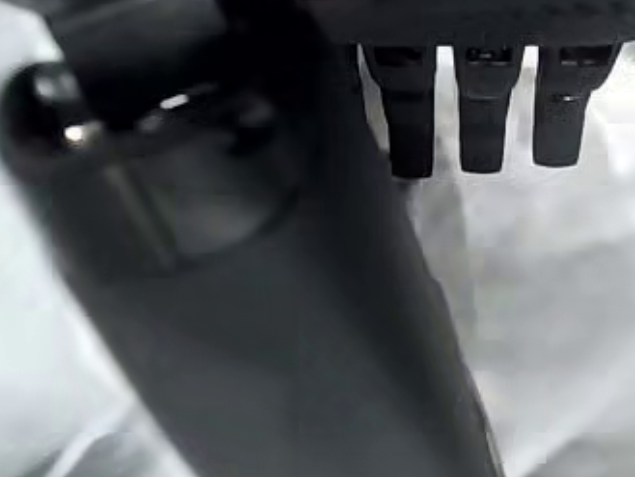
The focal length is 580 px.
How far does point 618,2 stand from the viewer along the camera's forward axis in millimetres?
55

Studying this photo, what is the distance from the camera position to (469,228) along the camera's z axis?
0.17 metres

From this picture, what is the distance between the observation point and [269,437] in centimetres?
8.6

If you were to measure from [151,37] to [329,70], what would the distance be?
1.9 cm

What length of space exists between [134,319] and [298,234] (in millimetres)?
23

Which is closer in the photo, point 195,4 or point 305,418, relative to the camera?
point 195,4

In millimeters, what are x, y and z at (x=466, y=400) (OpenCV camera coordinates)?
(25, 27, 97)

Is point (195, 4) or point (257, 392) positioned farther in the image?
point (257, 392)

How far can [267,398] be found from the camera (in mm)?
81

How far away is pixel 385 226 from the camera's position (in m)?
0.08

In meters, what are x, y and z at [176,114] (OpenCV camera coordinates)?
(-0.014, -0.013, 0.063)

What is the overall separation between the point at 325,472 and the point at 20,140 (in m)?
0.06

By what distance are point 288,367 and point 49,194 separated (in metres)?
0.03

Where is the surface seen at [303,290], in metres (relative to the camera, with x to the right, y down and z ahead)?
(-0.001, 0.006, 0.071)

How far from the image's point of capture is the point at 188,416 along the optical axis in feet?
0.28

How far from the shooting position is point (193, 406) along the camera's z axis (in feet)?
0.28

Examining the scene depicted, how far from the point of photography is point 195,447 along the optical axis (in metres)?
0.09

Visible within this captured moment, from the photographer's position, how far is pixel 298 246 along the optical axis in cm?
6.8
